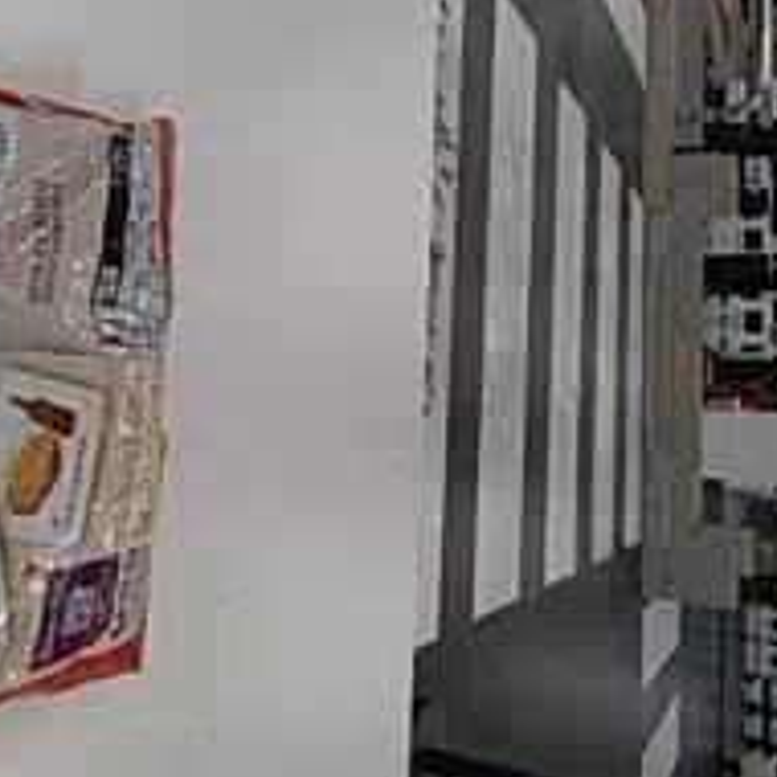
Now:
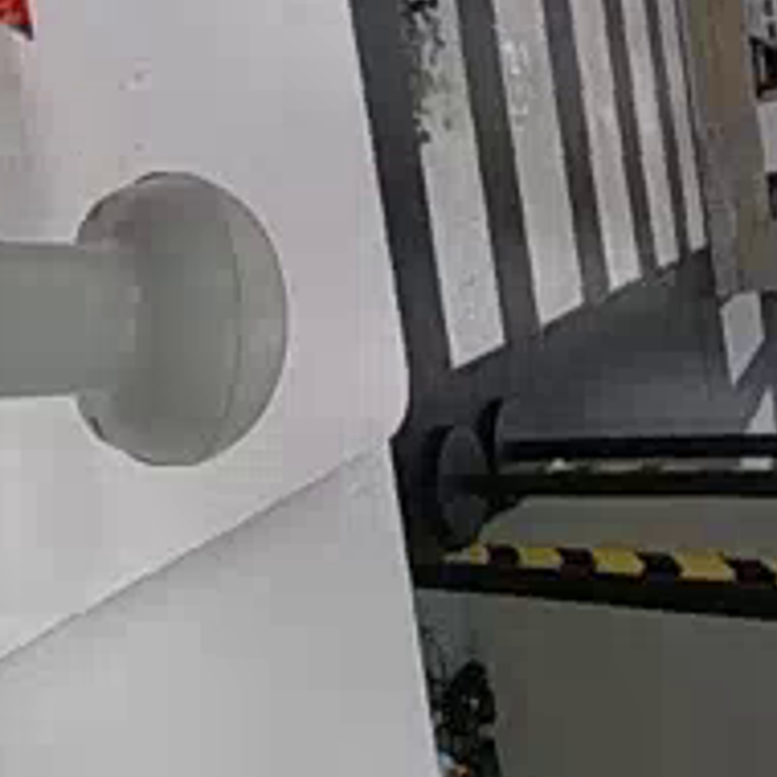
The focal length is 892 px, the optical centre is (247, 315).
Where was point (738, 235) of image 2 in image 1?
[669, 536]
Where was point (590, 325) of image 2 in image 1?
[521, 618]
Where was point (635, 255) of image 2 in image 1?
[573, 550]
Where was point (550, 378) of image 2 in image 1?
[471, 674]
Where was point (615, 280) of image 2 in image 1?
[551, 574]
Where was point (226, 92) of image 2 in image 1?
[294, 703]
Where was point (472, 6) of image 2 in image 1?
[467, 296]
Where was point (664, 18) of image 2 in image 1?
[632, 319]
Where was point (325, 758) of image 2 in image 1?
out of view
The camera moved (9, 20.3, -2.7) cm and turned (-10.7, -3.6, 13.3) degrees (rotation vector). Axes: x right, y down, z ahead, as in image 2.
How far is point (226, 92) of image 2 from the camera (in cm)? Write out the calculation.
Match in image 1: (294, 703)
Lens distortion: small
With the camera's turn undone = (294, 703) rotated by (10.7, 3.6, -13.3) degrees = (411, 495)
Disparity in y = 495 - 92 = 403 px
Pixels from centre = 495 - 315 = 180 px
Depth = (focal length * move down - pixels from centre * move ahead) / disparity = (892 * 20.3 - 180 * (-2.7)) / 403 = (18107.6 - (-486)) / 403 = 18593.6 / 403 = 46.1 cm
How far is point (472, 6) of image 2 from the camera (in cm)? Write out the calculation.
Match in image 1: (467, 296)
Lens distortion: small
With the camera's turn undone = (467, 296) rotated by (10.7, 3.6, -13.3) degrees = (503, 67)
Disparity in y = 67 - 6 = 61 px
Pixels from centre = 67 - 315 = -248 px
Depth = (focal length * move down - pixels from centre * move ahead) / disparity = (892 * 20.3 - (-248) * (-2.7)) / 61 = (18107.6 - 669.6) / 61 = 17438 / 61 = 285.9 cm
